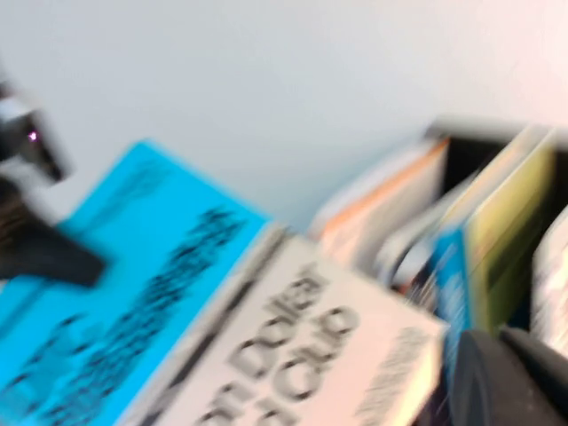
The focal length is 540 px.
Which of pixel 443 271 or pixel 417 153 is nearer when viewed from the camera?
pixel 443 271

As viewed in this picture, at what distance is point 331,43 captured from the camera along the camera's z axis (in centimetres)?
60.1

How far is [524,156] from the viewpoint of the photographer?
1.614 ft

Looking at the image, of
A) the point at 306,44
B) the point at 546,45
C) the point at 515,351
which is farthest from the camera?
the point at 306,44

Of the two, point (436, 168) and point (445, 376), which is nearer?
point (445, 376)

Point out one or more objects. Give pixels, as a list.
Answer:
- raised book [222,327]

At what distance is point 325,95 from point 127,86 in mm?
326

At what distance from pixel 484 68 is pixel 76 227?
0.415 metres

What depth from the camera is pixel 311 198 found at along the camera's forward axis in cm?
70.9

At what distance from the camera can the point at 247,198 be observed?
30.24 inches

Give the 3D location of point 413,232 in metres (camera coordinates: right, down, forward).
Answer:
(0.109, 0.006, 0.447)

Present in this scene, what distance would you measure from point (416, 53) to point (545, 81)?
0.126 m

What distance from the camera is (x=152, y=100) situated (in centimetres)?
78.1

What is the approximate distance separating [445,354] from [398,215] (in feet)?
0.444

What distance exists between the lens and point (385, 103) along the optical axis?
599 mm

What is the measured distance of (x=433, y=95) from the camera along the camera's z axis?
56.8 cm

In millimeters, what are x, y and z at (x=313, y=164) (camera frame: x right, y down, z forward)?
(41, -76, 685)

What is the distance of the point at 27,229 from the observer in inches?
12.10
